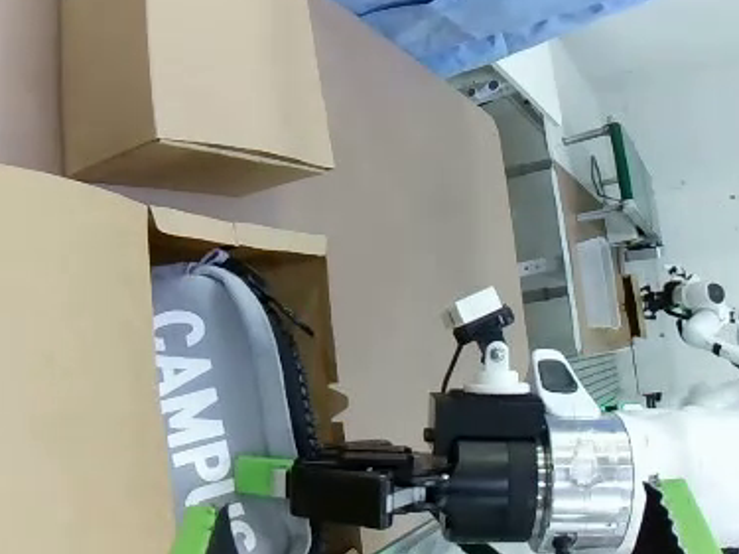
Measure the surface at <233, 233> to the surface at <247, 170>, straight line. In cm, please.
7.1 cm.
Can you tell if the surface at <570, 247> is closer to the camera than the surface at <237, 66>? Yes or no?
No.
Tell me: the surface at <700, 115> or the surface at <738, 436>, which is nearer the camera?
The surface at <738, 436>.
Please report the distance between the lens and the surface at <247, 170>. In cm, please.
48.3 cm.
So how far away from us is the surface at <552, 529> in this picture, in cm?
37.9 cm.
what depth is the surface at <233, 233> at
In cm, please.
42.9 cm.
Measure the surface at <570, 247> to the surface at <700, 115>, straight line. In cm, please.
195.3 cm.
